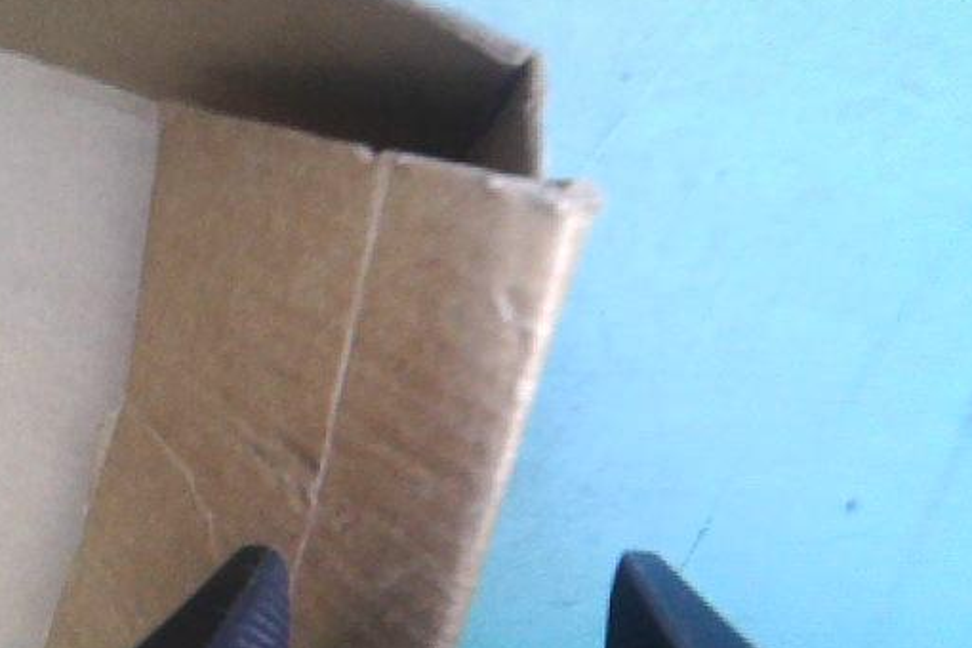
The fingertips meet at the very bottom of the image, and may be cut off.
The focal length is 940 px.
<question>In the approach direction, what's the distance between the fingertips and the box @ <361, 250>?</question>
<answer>about 22 mm</answer>
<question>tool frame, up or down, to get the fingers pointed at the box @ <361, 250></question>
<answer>up</answer>
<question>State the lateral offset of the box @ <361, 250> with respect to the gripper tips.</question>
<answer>left: 12 mm</answer>
